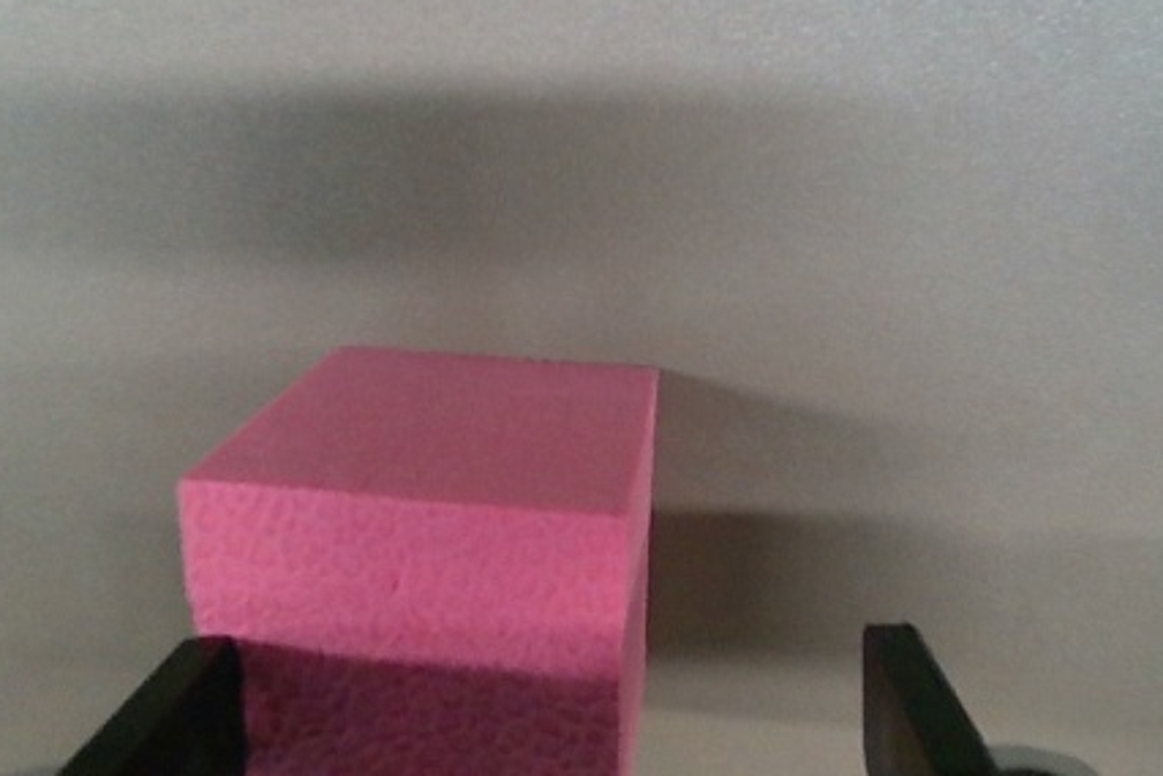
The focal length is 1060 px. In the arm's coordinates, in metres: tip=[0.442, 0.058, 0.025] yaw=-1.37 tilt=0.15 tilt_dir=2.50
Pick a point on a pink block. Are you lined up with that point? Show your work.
Pink block: pixel (415, 545)
Spot straight below the gripper: (555, 641)
Error right in the picture ≈ -0.012 m
Error up in the picture ≈ 0.029 m
Picture right, in the arm's axes = (cos(yaw), sin(yaw)) = (cos(-1.37), sin(-1.37)) = (0.199, -0.980)
Picture up, in the arm's axes = (-sin(yaw), cos(yaw)) = (0.980, 0.199)
Move = error right · picture right + error up · picture up = -0.012 · (0.199, -0.980) + 0.029 · (0.980, 0.199) = (0.026, 0.018) m
New position = tip + move = (0.442, 0.058) + (0.026, 0.018) = (0.468, 0.076) m
Distance to move = √(0.026² + 0.018²) = 0.032 m
Lined up (within 0.02 m)? 0.032 ≥ 0.02, so no
